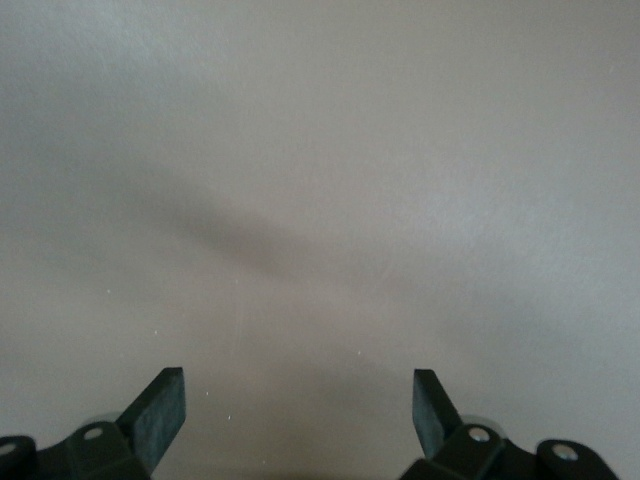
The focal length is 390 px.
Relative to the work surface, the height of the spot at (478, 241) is 0 millimeters.
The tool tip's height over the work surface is 110 millimeters.
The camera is 257 millimeters above the work surface.
